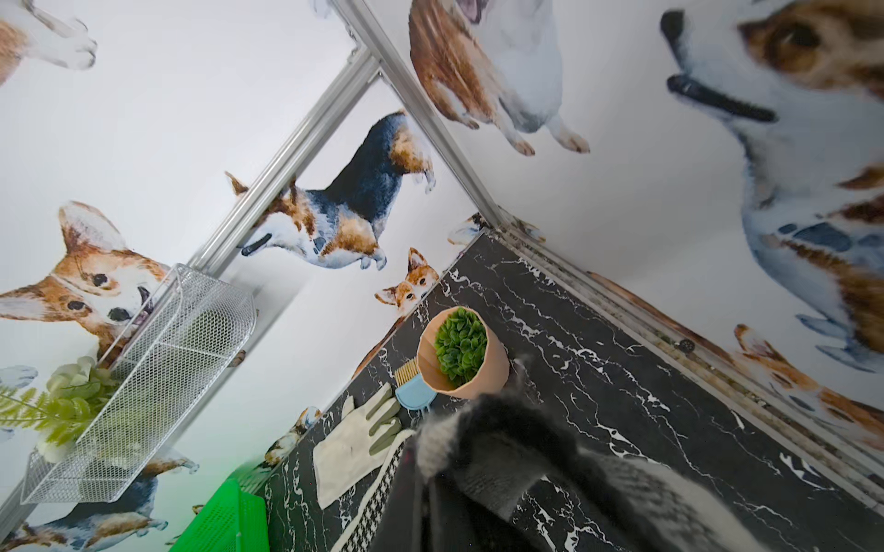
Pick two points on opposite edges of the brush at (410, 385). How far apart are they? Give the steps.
Real span ~ 11.0 cm
Edges: (400, 367), (425, 410)
Span in pixels = sqrt((425 - 400)**2 + (410 - 367)**2) = 50 px
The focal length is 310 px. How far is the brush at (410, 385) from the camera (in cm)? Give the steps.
Depth = focal length * real span / span in pixels = 310 * 11.0 / 50 = 68.2 cm
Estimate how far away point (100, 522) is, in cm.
67.4
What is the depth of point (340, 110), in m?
0.503
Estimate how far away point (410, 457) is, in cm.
8.3
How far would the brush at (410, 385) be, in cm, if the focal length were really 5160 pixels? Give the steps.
Depth = focal length * real span / span in pixels = 5160 * 11.0 / 50 = 1135.2 cm
